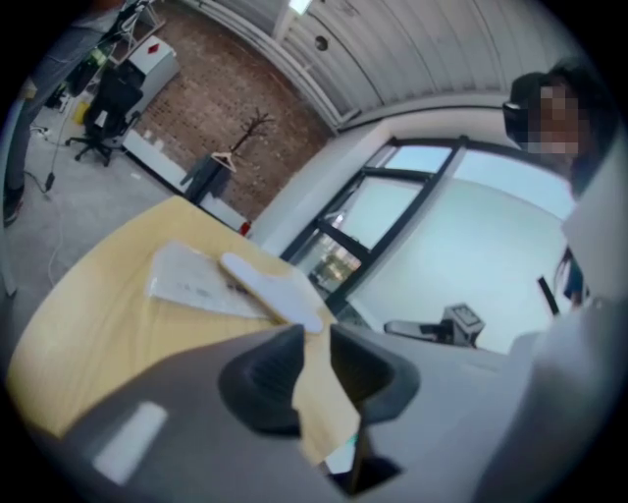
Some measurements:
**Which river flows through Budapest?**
The Danube flows through Budapest.

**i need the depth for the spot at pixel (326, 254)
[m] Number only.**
1.60

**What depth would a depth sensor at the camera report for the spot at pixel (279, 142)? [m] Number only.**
2.06

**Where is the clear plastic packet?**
The clear plastic packet is on the wooden table, next to a long pale object.

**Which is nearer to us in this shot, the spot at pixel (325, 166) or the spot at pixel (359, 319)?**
spot at pixel (359, 319)

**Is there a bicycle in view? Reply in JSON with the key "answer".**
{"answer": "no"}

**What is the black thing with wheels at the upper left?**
An office chair

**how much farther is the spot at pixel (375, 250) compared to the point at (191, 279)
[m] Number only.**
0.75

